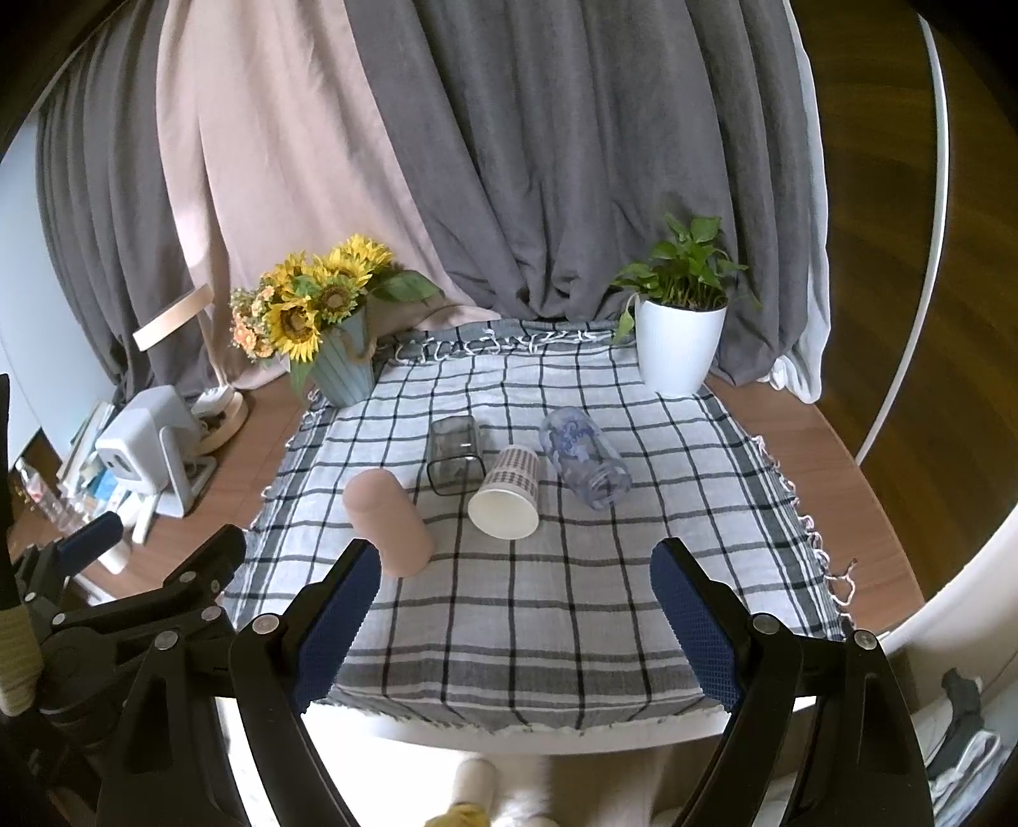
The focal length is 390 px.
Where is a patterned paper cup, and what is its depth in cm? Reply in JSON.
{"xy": [503, 509], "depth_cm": 39.3}
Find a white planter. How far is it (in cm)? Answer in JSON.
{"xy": [676, 343], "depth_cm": 50.2}
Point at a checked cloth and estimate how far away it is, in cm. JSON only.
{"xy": [549, 627], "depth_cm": 33.2}
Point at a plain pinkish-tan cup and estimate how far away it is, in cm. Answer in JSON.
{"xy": [383, 515], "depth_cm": 34.0}
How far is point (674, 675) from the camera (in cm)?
27.9
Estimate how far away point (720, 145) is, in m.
0.388
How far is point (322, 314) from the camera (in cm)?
46.2
